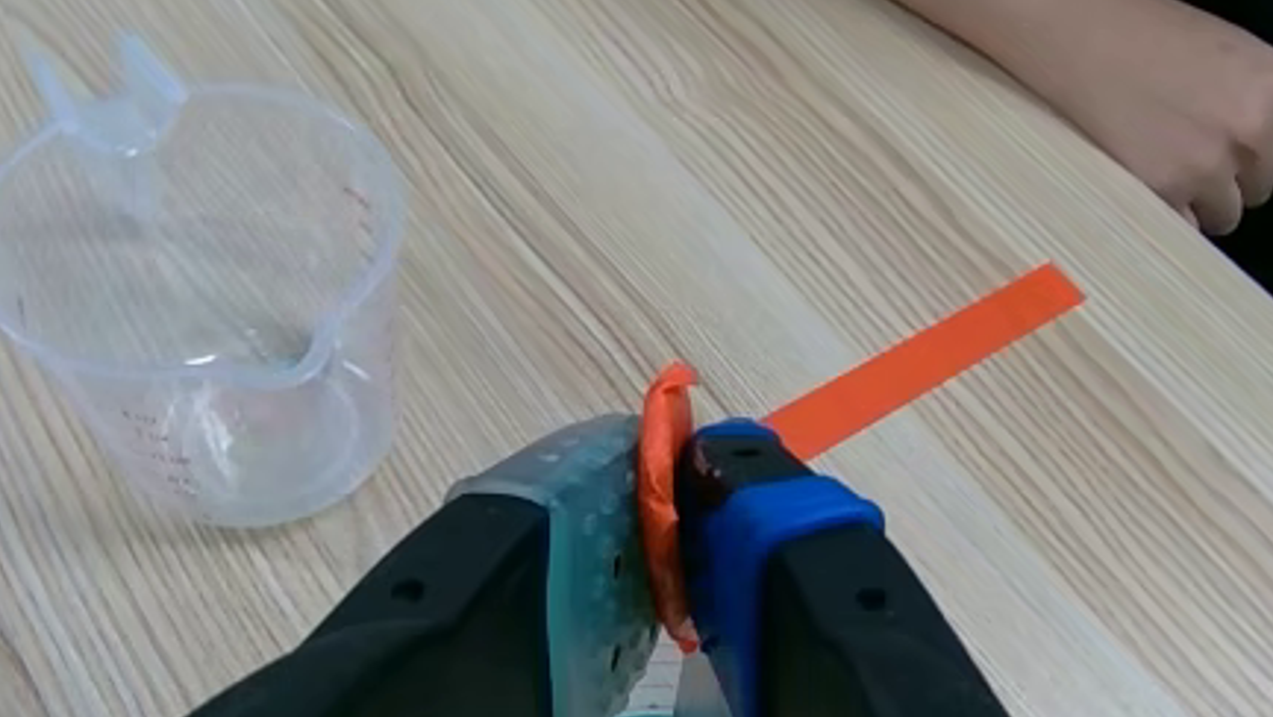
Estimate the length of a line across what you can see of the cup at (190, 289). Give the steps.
Real span ≈ 10.7 cm
Opposite edges: (128, 481), (257, 87)
Span in the image = sqrt((257 - 128)^2 + (481 - 87)^2) = 415 px
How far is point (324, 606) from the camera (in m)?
0.31
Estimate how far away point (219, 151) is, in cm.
30.7
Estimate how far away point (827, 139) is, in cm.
43.4
